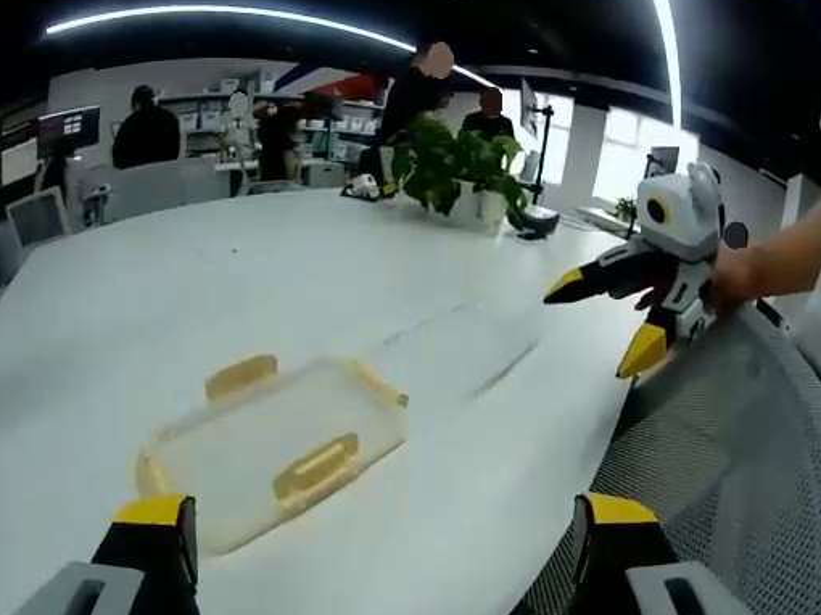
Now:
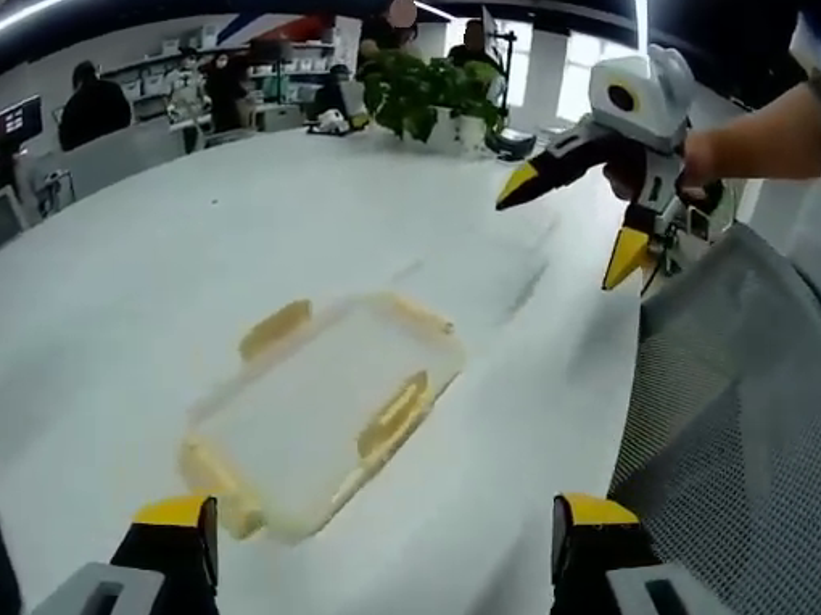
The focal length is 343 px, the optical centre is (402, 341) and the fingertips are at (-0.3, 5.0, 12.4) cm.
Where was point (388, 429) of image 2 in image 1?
[306, 479]
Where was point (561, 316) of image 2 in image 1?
[536, 397]
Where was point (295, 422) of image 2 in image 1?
[237, 459]
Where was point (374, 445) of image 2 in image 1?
[290, 491]
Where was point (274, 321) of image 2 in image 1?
[237, 369]
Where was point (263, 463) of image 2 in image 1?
[199, 486]
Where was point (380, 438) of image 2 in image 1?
[297, 486]
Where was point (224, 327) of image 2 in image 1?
[205, 366]
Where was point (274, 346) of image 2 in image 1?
[237, 391]
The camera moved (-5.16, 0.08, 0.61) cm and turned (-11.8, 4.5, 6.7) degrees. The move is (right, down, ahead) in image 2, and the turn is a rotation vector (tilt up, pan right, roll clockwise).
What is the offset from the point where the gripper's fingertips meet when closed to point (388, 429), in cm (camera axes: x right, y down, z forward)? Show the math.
Match in image 1: (306, 479)
Lens distortion: too large to triangulate
Estimated depth ~ 17.4 cm
Right of the camera = (x - centre x) * depth / focal length = (388 - 402) * 17.4 / 343 = -0.7 cm
Down from the camera = (y - centre y) * depth / focal length = (429 - 341) * 17.4 / 343 = 4.5 cm
Offset = (right, down, depth) - fingertips = (-0.7, 4.5, 17.4) - (-0.3, 5.0, 12.4) = (-0.4, -0.5, 5.0) cm
Between the fingers? no
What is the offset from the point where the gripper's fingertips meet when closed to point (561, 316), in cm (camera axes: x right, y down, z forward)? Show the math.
Match in image 1: (536, 397)
Lens distortion: too large to triangulate
Estimated depth ~ 29.2 cm
Right of the camera ~ 14.7 cm
Down from the camera ~ -2.3 cm
Offset = (right, down, depth) - fingertips = (14.7, -2.3, 29.2) - (-0.3, 5.0, 12.4) = (15.0, -7.3, 16.8) cm
Between the fingers? no
